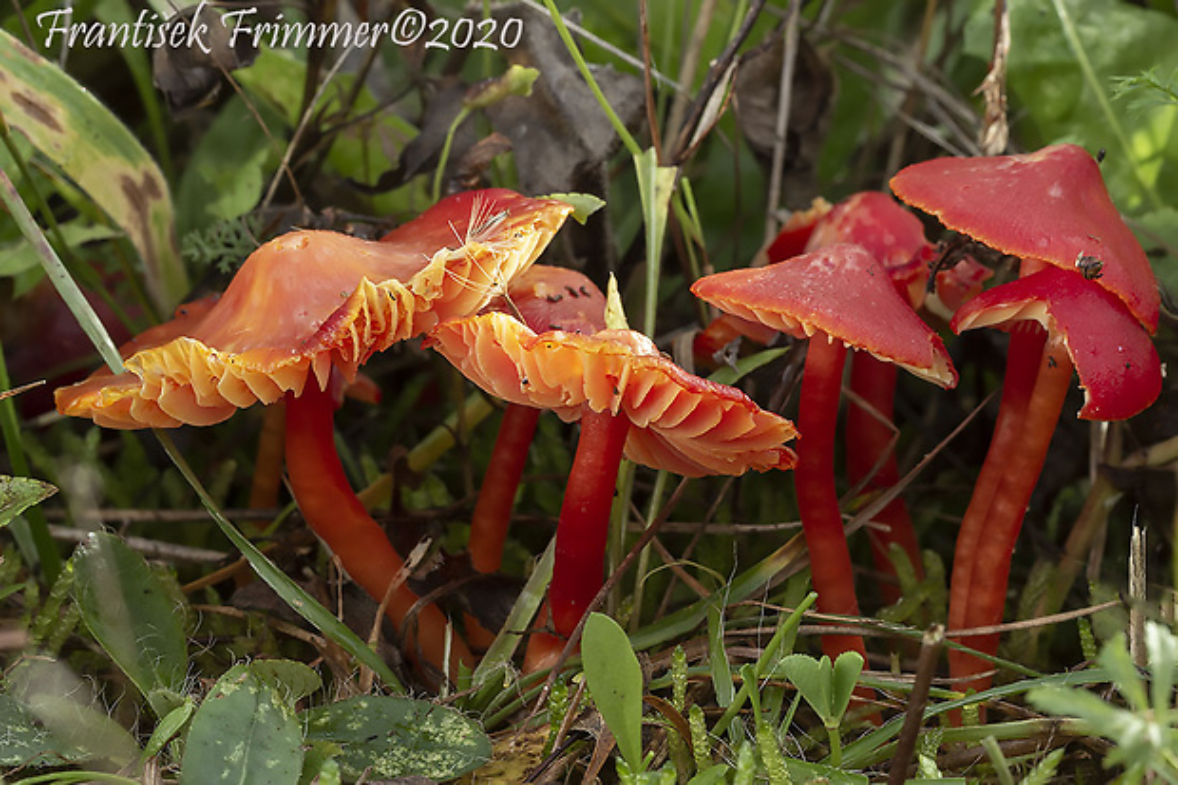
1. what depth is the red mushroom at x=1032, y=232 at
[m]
Approximately 0.121 meters.
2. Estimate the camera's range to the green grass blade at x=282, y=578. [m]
Approximately 0.125 meters.
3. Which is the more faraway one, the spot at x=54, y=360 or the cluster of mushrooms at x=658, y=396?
The spot at x=54, y=360.
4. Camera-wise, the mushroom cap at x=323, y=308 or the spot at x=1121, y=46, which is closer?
The mushroom cap at x=323, y=308.
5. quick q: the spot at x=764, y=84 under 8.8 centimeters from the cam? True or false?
False.
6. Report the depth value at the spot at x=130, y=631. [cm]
Approximately 12.5 centimeters.
